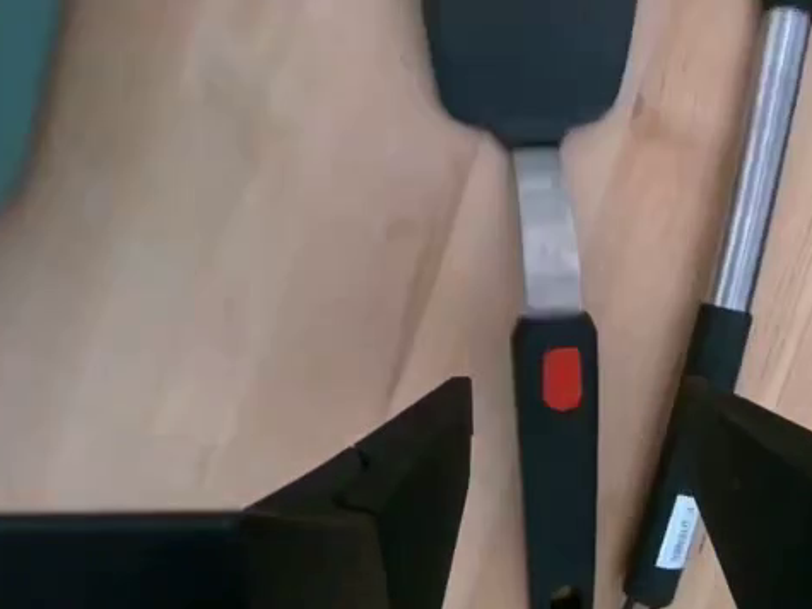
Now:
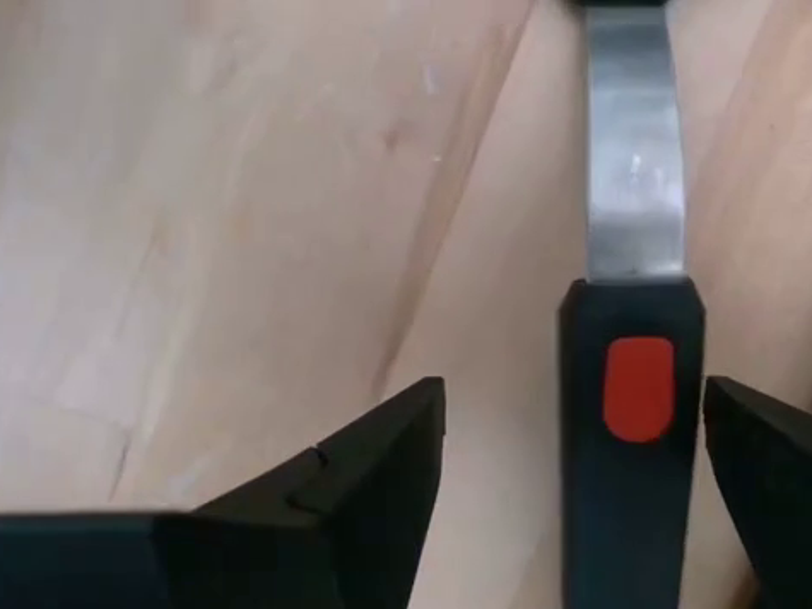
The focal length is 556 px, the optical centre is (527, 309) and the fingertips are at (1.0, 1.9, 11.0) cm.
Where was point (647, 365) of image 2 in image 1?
[566, 364]
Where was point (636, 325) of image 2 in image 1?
[558, 342]
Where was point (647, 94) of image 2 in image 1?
[551, 202]
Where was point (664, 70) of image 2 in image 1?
[563, 192]
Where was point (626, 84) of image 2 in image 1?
[539, 196]
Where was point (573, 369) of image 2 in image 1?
[521, 371]
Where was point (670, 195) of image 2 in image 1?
[571, 261]
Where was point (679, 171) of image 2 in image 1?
[575, 246]
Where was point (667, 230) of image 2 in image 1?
[571, 285]
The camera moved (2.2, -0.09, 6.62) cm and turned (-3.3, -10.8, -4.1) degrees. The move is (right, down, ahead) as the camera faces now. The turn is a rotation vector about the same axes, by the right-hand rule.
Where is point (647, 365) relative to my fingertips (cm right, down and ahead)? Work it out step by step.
Same point in image 1: (566, 364)
Lens distortion: small
Without the rotation = (566, 364) rotated by (3.3, 10.8, 4.1) degrees = (671, 339)
Disparity in y = 339 - 365 = -26 px
Pixels from centre = 339 - 309 = 30 px
Depth = (focal length * move down - pixels from centre * move ahead) / disparity = (556 * (-0.09) - 30 * 6.62) / (-26) = (-50.04 - 198.6) / (-26) = -248.64 / (-26) = 9.6 cm
Right of the camera = (x - centre x) * depth / focal length = (647 - 527) * 9.6 / 556 = 2.1 cm
Down from the camera = (y - centre y) * depth / focal length = (365 - 309) * 9.6 / 556 = 1.0 cm
Offset = (right, down, depth) - fingertips = (2.1, 1.0, 9.6) - (1.0, 1.9, 11.0) = (1.1, -0.9, -1.4) cm
Would the fingertips close on that exact spot? maybe
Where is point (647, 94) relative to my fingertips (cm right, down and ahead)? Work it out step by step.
Same point in image 1: (551, 202)
Lens distortion: small
Without the rotation = (551, 202) rotated by (3.3, 10.8, 4.1) degrees = (668, 171)
Disparity in y = 171 - 94 = 77 px
Pixels from centre = 171 - 309 = -138 px
Depth = (focal length * move down - pixels from centre * move ahead) / disparity = (556 * (-0.09) - (-138) * 6.62) / 77 = (-50.04 - (-913.56)) / 77 = 863.52 / 77 = 11.2 cm
Right of the camera = (x - centre x) * depth / focal length = (647 - 527) * 11.2 / 556 = 2.4 cm
Down from the camera = (y - centre y) * depth / focal length = (94 - 309) * 11.2 / 556 = -4.3 cm
Offset = (right, down, depth) - fingertips = (2.4, -4.3, 11.2) - (1.0, 1.9, 11.0) = (1.4, -6.2, 0.2) cm
Would the fingertips close on that exact spot? no
